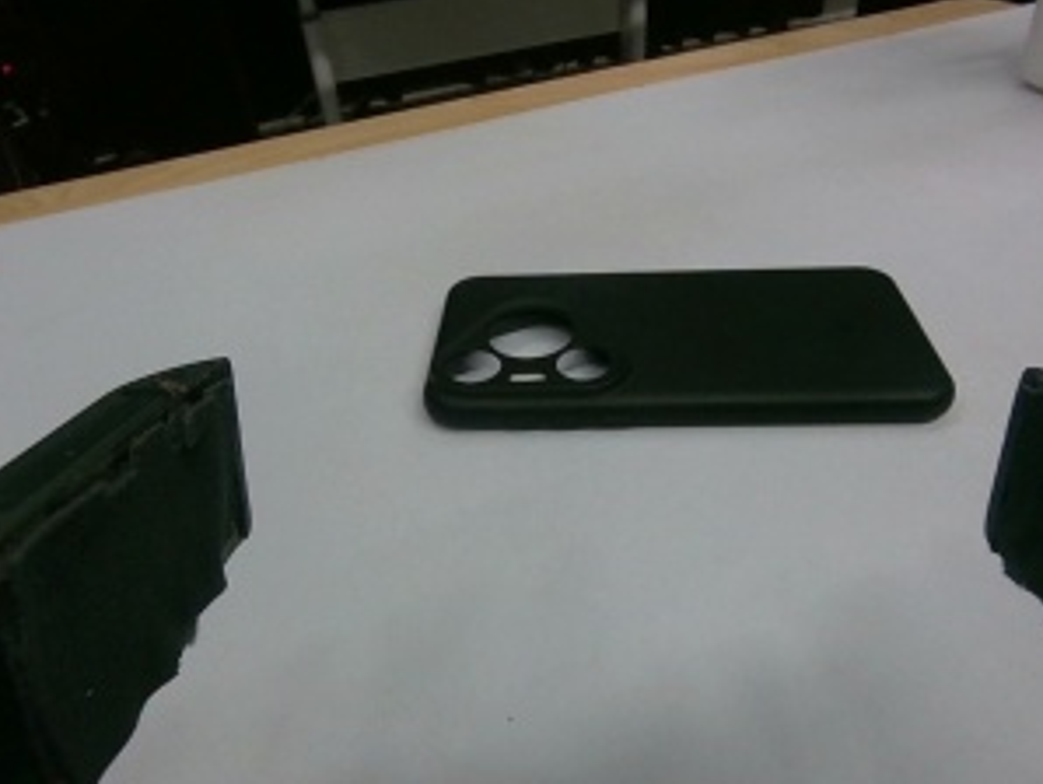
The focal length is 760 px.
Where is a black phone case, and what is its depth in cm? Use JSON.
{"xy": [687, 344], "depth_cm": 25.0}
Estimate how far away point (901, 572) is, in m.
0.191
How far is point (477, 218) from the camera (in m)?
0.350
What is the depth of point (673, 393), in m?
0.232
